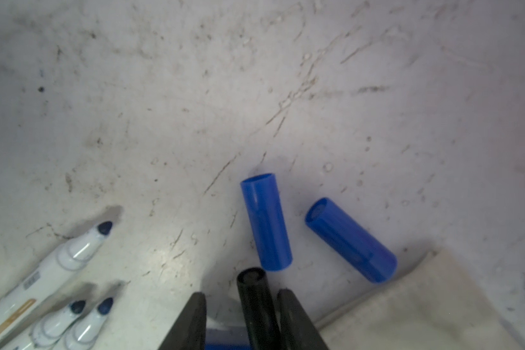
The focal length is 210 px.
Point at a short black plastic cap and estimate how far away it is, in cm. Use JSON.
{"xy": [260, 318], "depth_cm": 8.7}
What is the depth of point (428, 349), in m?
0.09
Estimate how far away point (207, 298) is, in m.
0.10
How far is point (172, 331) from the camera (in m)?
0.07
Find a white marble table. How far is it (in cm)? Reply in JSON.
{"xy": [168, 93], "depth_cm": 8.7}
